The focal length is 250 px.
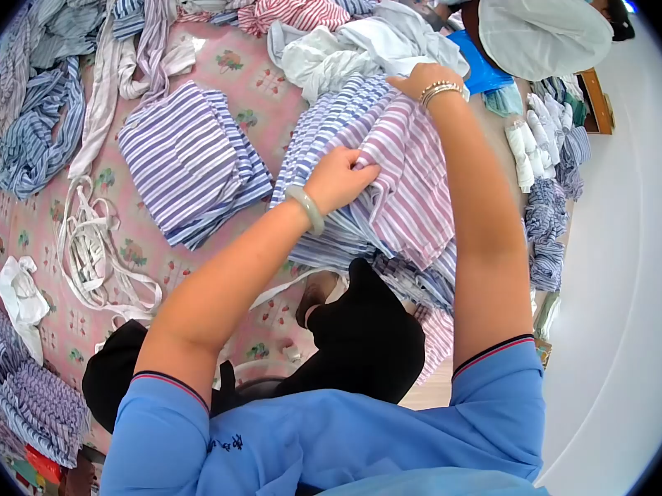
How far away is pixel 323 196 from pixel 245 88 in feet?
1.665

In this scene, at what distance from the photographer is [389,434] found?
0.178 meters

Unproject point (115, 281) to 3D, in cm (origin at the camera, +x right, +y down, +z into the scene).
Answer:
(-58.2, 9.0, 49.5)

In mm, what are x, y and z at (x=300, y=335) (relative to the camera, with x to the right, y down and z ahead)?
(-90, 265, 736)

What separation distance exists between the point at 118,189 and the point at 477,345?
0.774 m

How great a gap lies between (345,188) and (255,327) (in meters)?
0.548

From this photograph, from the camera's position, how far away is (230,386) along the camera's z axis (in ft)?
1.392

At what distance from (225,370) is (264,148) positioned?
541 mm

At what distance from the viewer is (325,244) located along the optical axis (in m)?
0.627

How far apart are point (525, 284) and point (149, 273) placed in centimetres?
75.0

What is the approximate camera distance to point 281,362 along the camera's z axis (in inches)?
27.70

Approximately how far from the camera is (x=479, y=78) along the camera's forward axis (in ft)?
2.180

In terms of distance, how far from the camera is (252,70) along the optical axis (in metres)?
0.546

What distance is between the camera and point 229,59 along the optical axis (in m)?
0.517

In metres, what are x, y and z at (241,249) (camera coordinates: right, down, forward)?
(-0.092, 0.001, 0.250)

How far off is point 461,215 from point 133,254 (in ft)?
2.350

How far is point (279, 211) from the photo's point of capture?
0.894 feet

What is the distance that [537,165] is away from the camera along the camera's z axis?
3.602 ft
